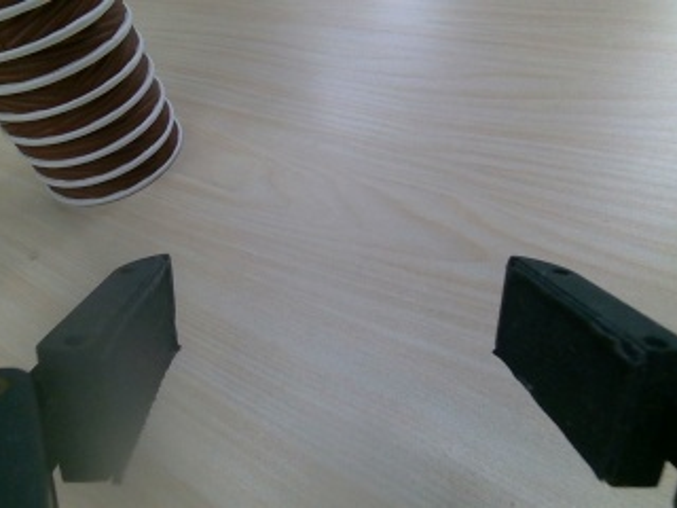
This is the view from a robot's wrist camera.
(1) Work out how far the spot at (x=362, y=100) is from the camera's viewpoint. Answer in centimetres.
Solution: 27.4 cm, roughly.
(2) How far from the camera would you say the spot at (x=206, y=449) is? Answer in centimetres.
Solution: It's roughly 15.7 cm from the lens.
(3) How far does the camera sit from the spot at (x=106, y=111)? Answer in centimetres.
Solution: Its depth is about 21.3 cm.
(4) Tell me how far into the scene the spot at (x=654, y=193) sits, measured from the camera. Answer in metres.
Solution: The depth is 0.208 m.
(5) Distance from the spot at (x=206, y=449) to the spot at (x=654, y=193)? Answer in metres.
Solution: Straight line: 0.210 m.
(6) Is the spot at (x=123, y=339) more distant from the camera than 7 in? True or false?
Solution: False.
